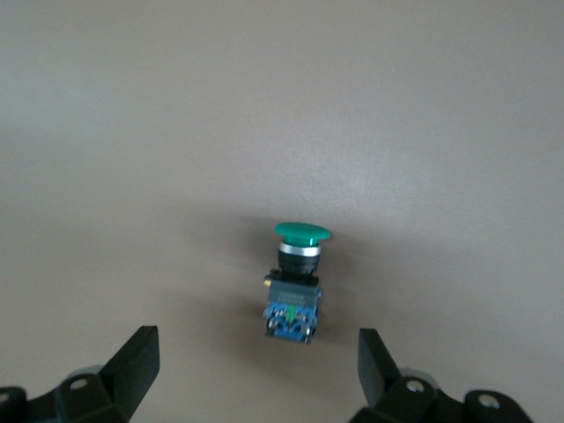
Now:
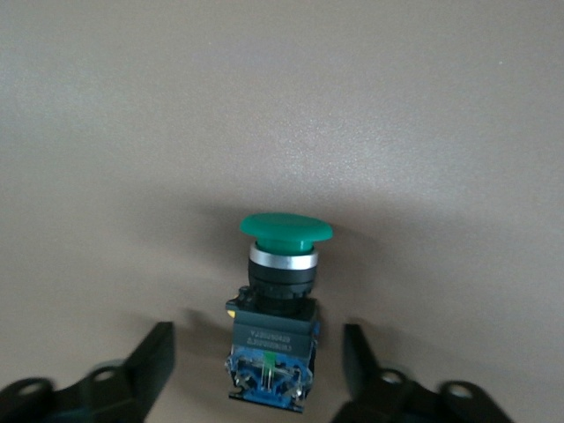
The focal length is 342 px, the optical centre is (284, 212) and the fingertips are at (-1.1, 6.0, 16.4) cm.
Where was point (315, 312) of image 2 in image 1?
[318, 283]
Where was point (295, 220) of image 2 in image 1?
[307, 226]
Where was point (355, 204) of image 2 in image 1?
[351, 220]
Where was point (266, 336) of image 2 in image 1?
[289, 296]
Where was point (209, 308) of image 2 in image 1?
[242, 287]
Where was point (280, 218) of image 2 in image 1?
[298, 225]
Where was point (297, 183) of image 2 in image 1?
[307, 204]
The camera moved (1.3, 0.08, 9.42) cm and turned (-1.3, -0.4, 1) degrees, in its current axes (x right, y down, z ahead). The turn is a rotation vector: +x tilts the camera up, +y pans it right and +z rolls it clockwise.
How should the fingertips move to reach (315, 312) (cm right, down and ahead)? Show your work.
In image 1: (318, 283)
Lens distortion: small
With the camera's turn undone = (318, 283) rotated by (1.3, 0.4, -1) degrees = (321, 274)
Shift in y = 274 − 312 = -38 px
Pixels from centre = 274 − 212 = 62 px
Depth = (focal length × move down − pixels from centre × move ahead) / shift = (342 × 0.08 − 62 × 9.42) / (-38) = (27.36 − 584.04) / (-38) = -556.68 / (-38) = 14.6 cm
Right of the camera = (x − centre x) × depth / focal length = (315 − 284) × 14.6 / 342 = 1.3 cm
Down from the camera = (y − centre y) × depth / focal length = (312 − 212) × 14.6 / 342 = 4.3 cm
Offset = (right, down, depth) − fingertips = (1.3, 4.3, 14.6) − (-1.1, 6.0, 16.4) = (2.4, -1.7, -1.8) cm
If I closed now, would that point be between the fingertips? no
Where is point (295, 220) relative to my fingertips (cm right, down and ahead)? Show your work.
In image 1: (307, 226)
Lens distortion: small, but the parallax is too slight for a reliable depth
Estimated depth ≈ 14.8 cm
Right of the camera = (x − centre x) × depth / focal length = (295 − 284) × 14.8 / 342 = 0.5 cm
Down from the camera = (y − centre y) × depth / focal length = (220 − 212) × 14.8 / 342 = 0.3 cm
Offset = (right, down, depth) − fingertips = (0.5, 0.3, 14.8) − (-1.1, 6.0, 16.4) = (1.6, -5.7, -1.6) cm
If I closed now, would that point be between the fingertips? no
